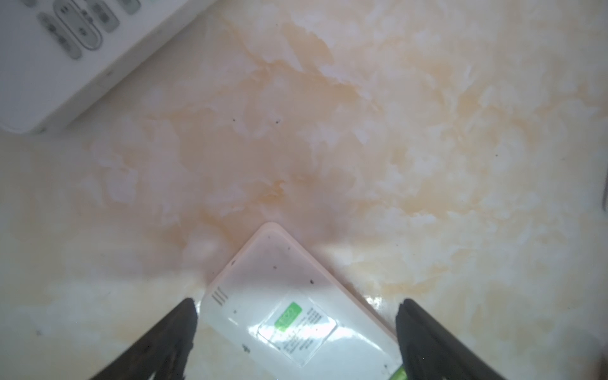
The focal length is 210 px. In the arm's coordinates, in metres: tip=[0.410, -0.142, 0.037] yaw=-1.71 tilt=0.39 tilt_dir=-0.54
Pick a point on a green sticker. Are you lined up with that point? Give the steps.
Green sticker: at (286, 319)
Where the gripper would land: (287, 284)
Offset right in the picture ≈ -0.001 m
Offset up in the picture ≈ -0.019 m
Picture right, in the arm's axes = (cos(yaw), sin(yaw)) = (cos(-1.71), sin(-1.71)) = (-0.139, -0.990)
Picture up, in the arm's axes = (-sin(yaw), cos(yaw)) = (0.990, -0.139)
Move = offset right × picture right + offset up × picture up = -0.001 × (-0.139, -0.990) + (-0.019) × (0.990, -0.139) = (-0.019, 0.004) m
Goal = tip + move = (0.410, -0.142) + (-0.019, 0.004) = (0.391, -0.138) m
Length of the move = √((-0.019)² + 0.004²) = 0.019 m
Lined up (within 0.02 m)? 0.019 < 0.02, so yes
